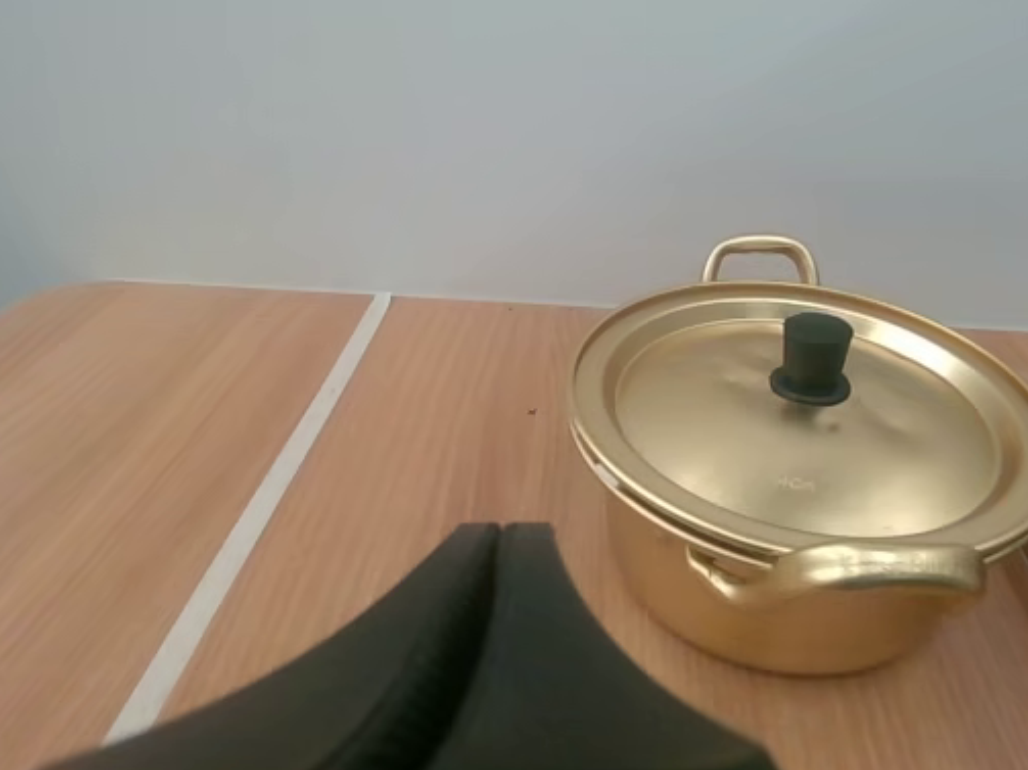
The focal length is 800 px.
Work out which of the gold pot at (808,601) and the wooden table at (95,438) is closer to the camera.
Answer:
gold pot
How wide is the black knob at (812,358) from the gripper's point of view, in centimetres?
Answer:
2.1
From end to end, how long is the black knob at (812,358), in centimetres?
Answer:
3.3
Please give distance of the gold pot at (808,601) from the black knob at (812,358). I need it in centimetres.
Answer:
8.9
